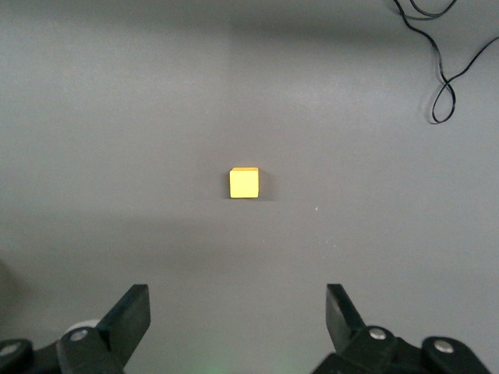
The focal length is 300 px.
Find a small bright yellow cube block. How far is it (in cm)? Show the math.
Pixel: (243, 178)
Edges: (244, 167), (244, 197)
Size in the image = 197 - 167 = 30 px
Physical size ≈ 5.4 cm
Depth = focal length · physical size / size in the image = 300 · 5.4 / 30 = 54.0 cm
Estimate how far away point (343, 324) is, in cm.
11.6
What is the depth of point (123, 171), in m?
0.608
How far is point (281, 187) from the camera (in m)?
0.598
